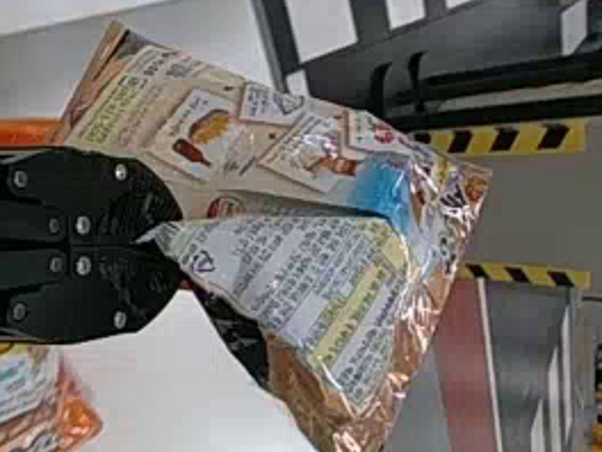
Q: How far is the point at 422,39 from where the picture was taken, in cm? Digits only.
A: 251.6
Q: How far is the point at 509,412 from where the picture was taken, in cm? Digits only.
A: 418.2
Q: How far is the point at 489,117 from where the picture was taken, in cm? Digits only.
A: 124.7
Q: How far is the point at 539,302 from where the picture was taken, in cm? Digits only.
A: 483.7
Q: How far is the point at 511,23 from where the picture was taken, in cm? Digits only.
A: 383.6
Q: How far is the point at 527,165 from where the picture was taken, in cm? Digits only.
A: 198.9
